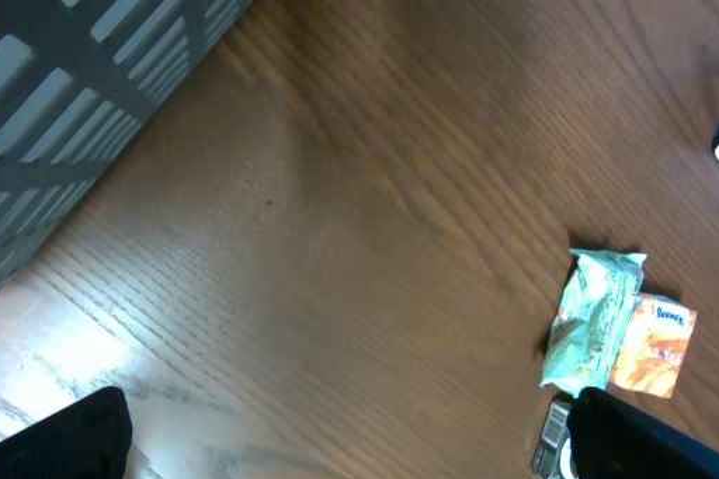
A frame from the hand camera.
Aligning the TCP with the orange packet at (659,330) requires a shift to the right.
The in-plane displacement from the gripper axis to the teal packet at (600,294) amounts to 19 cm right and 10 cm down.
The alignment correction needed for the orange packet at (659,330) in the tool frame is 24 cm right and 13 cm down.
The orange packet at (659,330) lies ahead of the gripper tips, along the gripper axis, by 22 cm.
